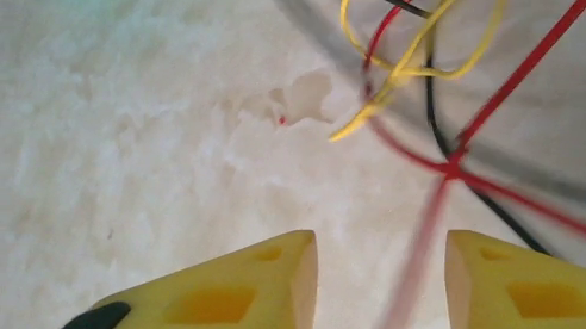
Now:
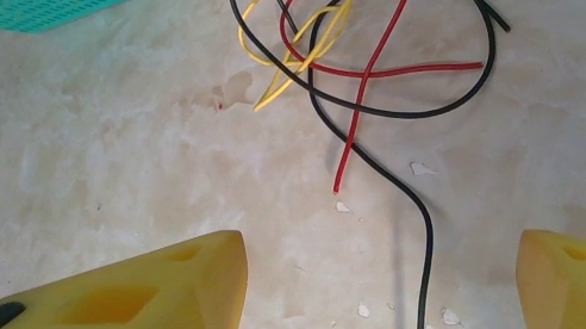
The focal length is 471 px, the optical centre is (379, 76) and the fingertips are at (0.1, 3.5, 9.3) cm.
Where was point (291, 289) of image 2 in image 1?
out of view
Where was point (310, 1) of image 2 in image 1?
out of view
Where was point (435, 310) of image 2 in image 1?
out of view
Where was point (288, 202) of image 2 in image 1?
[392, 290]
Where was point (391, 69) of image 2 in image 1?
[573, 96]
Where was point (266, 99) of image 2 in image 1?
[354, 120]
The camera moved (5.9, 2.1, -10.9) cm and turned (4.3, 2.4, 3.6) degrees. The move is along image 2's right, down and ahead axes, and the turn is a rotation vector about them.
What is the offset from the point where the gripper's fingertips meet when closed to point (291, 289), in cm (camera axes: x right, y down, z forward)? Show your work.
Match in image 1: out of view, so can't triangulate
Depth ≈ 26.7 cm
Right of the camera = (x − centre x) × depth ÷ focal length = (291 − 379) × 26.7 ÷ 471 = -5.0 cm
Down from the camera = (y − centre y) × depth ÷ focal length = (289 − 76) × 26.7 ÷ 471 = 12.1 cm
From the fingertips = (right, down, depth) − fingertips = (-5.0, 12.1, 26.7) − (0.1, 3.5, 9.3) = (-5.1, 8.6, 17.4) cm
Would the fingertips close on that exact spot? no
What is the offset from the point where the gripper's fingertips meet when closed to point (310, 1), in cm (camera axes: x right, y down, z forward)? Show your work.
Match in image 1: out of view, so can't triangulate
Depth ≈ 33.0 cm
Right of the camera = (x − centre x) × depth ÷ focal length = (310 − 379) × 33.0 ÷ 471 = -4.8 cm
Down from the camera = (y − centre y) × depth ÷ focal length = (1 − 76) × 33.0 ÷ 471 = -5.3 cm
From the fingertips = (right, down, depth) − fingertips = (-4.8, -5.3, 33.0) − (0.1, 3.5, 9.3) = (-4.9, -8.8, 23.7) cm
Would the fingertips close on that exact spot? no
